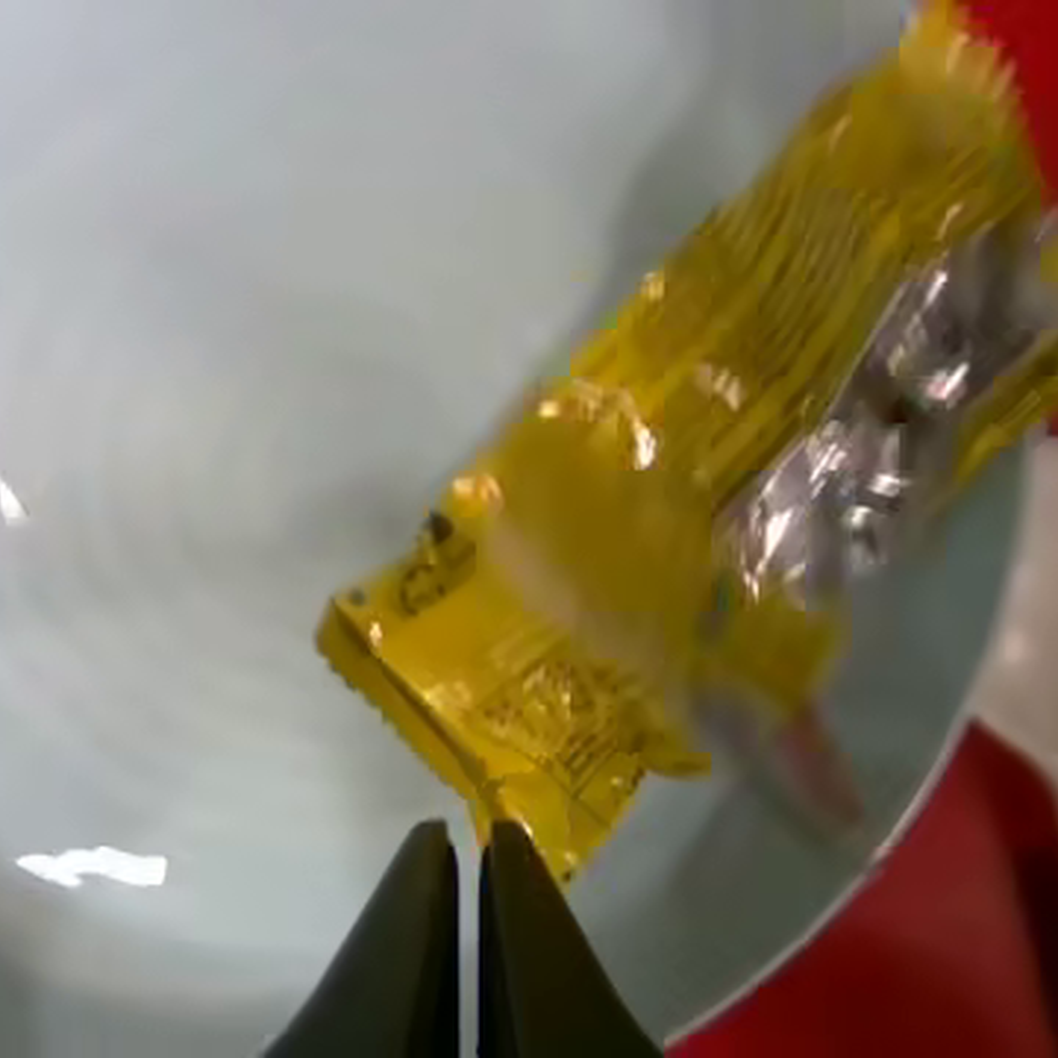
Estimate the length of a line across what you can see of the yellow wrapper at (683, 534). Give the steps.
Actual size: about 10.6 cm
Endpoints: (446, 778), (1037, 172)
Size in the image = sqrt((1037 - 446)^2 + (778 - 172)^2) = 846 px
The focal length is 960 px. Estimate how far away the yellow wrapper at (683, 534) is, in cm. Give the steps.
Distance from the camera = focal length * actual size / size in the image = 960 * 10.6 / 846 = 12.0 cm
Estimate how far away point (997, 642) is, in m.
0.131
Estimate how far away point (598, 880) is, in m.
0.147
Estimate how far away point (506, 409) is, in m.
0.136
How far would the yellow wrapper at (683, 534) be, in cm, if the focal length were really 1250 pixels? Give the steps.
Distance from the camera = focal length * actual size / size in the image = 1250 * 10.6 / 846 = 15.7 cm
